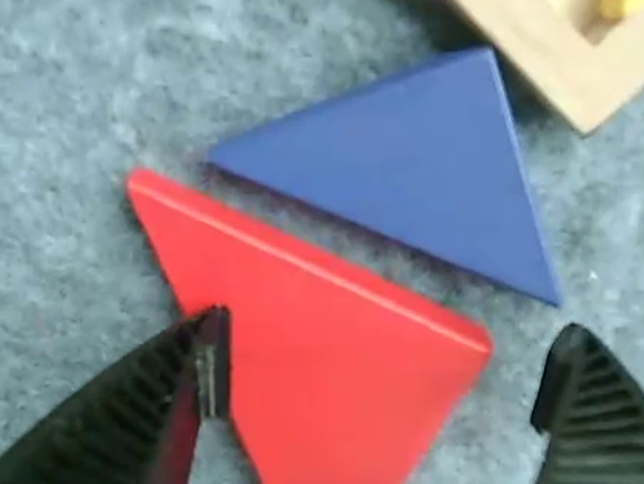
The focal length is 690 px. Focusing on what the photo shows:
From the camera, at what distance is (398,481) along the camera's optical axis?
5.17 inches

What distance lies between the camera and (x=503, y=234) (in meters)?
0.115

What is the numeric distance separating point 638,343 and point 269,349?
0.069 metres

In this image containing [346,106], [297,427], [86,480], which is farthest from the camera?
[297,427]

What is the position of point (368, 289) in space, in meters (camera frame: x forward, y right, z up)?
(0.118, 0.008, -0.008)

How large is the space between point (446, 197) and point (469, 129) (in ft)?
0.037

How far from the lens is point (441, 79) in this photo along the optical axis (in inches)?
4.14

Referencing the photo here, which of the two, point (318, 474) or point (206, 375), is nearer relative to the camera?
point (206, 375)

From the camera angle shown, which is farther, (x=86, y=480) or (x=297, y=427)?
(x=297, y=427)

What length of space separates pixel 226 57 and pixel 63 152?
1.29 inches

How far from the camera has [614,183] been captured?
12.2 centimetres

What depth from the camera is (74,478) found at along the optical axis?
0.083 metres

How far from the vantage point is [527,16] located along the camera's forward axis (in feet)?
0.338

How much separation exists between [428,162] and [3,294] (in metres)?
0.080

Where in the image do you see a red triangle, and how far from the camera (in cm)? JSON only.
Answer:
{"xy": [320, 383], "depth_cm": 12.4}

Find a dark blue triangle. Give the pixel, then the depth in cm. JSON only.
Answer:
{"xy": [412, 168], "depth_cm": 11.0}

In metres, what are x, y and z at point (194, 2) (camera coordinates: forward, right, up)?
(0.108, -0.020, 0.038)

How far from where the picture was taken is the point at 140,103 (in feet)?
0.374

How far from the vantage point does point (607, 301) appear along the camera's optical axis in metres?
0.131
